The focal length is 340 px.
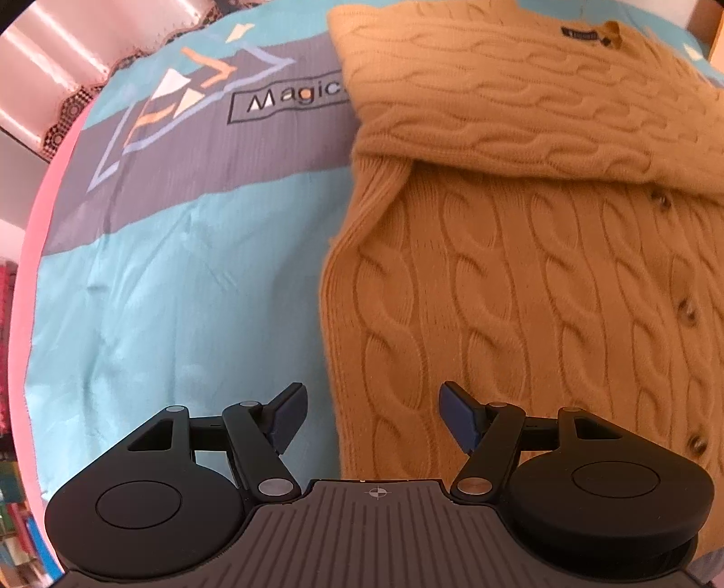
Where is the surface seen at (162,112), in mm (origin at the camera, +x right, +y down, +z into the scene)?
(-201, -182, 235)

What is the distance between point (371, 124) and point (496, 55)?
12.9 centimetres

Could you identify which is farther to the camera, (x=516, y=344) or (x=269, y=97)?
(x=269, y=97)

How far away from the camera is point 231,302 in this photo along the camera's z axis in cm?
19.0

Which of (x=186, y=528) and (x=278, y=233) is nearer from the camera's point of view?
(x=186, y=528)

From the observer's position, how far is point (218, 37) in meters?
0.250

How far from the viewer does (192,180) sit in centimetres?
21.3

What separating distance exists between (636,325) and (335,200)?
0.203 m

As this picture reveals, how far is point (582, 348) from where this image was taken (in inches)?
6.50

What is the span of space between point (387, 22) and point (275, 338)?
270 mm

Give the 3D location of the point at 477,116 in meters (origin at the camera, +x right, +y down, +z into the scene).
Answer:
(0.067, -0.121, 0.187)

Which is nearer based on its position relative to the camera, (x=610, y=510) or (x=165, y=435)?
(x=610, y=510)

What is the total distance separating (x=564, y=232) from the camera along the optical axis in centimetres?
18.3

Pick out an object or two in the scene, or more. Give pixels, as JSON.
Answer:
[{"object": "mustard cable-knit cardigan", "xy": [521, 281]}]

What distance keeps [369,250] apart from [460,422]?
0.109 metres

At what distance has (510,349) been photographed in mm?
170

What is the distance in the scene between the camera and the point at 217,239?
200 millimetres

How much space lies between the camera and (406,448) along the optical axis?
0.532ft
